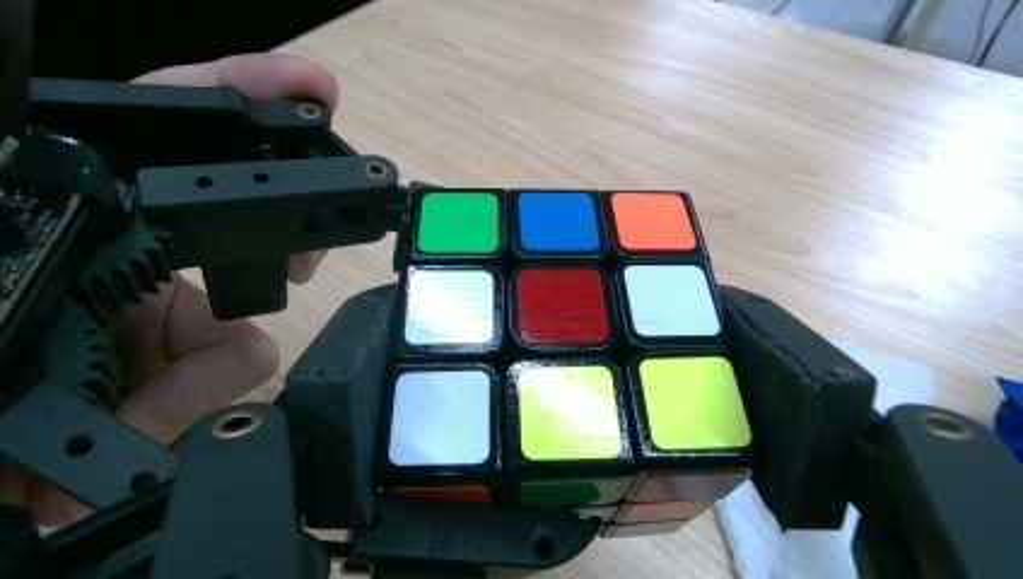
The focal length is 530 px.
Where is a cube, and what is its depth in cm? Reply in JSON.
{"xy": [560, 300], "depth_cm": 8.5}
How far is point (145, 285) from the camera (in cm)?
9.9
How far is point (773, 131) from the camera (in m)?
0.335
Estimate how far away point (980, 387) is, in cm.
21.9
